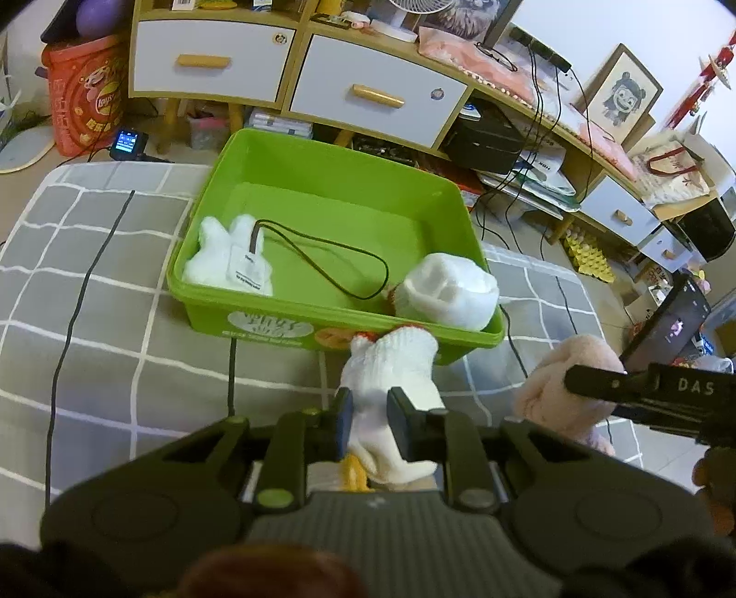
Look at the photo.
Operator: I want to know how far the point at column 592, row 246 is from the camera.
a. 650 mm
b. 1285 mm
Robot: b. 1285 mm
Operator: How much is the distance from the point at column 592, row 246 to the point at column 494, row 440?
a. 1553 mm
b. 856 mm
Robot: a. 1553 mm
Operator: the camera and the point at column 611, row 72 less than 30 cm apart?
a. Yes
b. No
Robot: b. No
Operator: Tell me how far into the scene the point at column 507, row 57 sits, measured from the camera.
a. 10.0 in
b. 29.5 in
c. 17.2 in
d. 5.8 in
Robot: b. 29.5 in
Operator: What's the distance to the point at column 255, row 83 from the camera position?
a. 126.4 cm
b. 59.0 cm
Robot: b. 59.0 cm
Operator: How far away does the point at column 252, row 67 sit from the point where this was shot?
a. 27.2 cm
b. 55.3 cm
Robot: b. 55.3 cm
